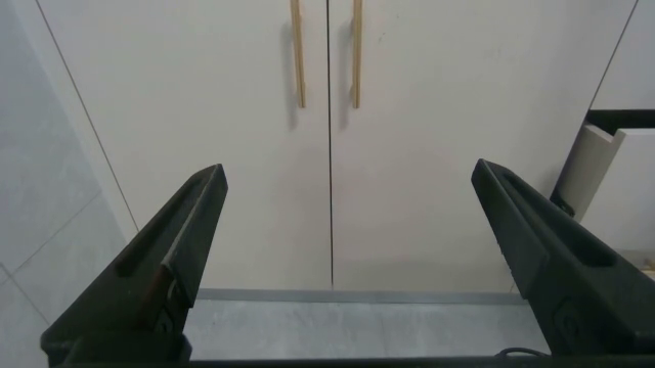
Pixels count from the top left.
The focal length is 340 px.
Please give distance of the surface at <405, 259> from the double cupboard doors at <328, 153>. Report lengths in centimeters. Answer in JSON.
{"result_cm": 29.6}
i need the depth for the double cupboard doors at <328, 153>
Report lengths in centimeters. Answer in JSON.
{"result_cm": 56.9}
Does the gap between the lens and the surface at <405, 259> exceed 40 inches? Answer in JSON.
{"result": false}
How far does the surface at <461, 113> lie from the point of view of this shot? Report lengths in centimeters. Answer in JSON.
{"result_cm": 52.0}
